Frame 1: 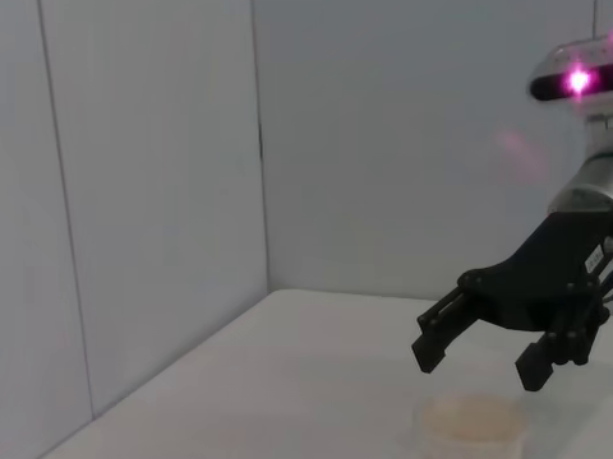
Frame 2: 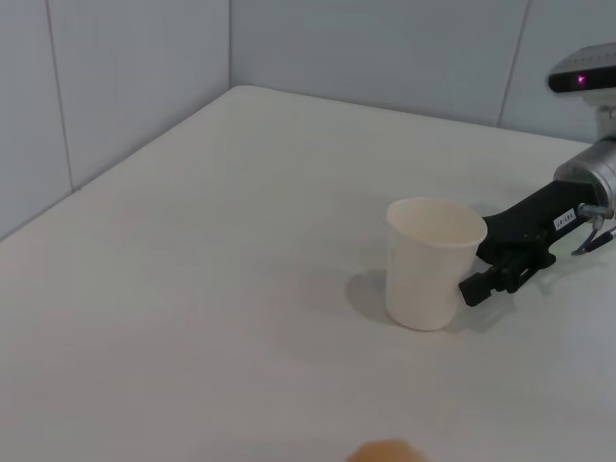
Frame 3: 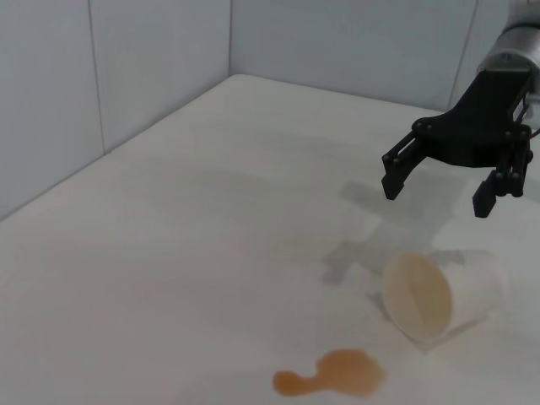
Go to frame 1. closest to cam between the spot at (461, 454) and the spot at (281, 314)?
the spot at (461, 454)
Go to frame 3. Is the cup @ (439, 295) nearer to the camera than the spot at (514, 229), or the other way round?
the cup @ (439, 295)
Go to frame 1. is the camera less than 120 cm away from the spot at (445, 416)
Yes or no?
yes
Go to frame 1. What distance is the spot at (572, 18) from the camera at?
87.1 cm
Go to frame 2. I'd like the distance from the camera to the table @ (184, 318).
46.7 cm
